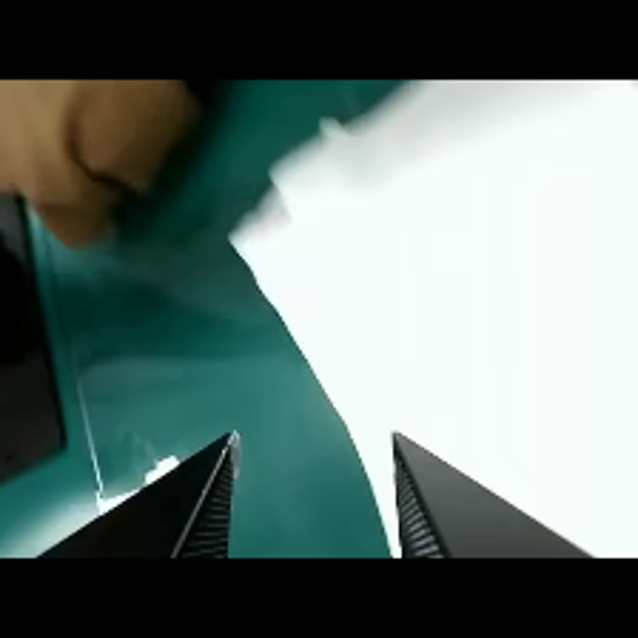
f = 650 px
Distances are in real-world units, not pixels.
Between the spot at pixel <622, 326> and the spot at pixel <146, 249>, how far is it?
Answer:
11.4 inches
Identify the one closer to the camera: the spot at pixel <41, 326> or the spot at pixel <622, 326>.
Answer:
the spot at pixel <622, 326>
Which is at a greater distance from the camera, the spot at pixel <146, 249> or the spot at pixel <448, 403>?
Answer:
the spot at pixel <146, 249>
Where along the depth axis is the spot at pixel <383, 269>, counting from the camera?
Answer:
13.0 inches
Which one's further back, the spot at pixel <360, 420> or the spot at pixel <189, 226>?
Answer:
the spot at pixel <189, 226>
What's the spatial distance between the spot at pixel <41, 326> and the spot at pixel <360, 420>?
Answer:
10.9 inches
